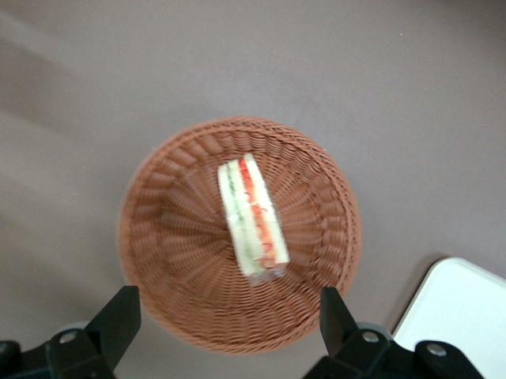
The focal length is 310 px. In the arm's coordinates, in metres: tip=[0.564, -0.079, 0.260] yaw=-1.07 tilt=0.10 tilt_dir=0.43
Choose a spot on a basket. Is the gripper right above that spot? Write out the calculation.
Basket: at (175, 241)
Going straight down, the gripper lands at: (241, 235)
Error right in the image ≈ -0.093 m
Error up in the image ≈ -0.027 m
Image right, in the arm's axes = (cos(yaw), sin(yaw)) = (cos(-1.07), sin(-1.07)) = (0.480, -0.877)
Image up, in the arm's axes = (-sin(yaw), cos(yaw)) = (0.877, 0.480)
Move = error right × image right + error up × image up = -0.093 × (0.480, -0.877) + (-0.027) × (0.877, 0.480) = (-0.068, 0.069) m
New position = tip + move = (0.564, -0.079) + (-0.068, 0.069) = (0.496, -0.010) m
Length of the move = √((-0.068)² + 0.069²) = 0.097 m
Lined up (within 0.02 m)? 0.097 ≥ 0.02, so no
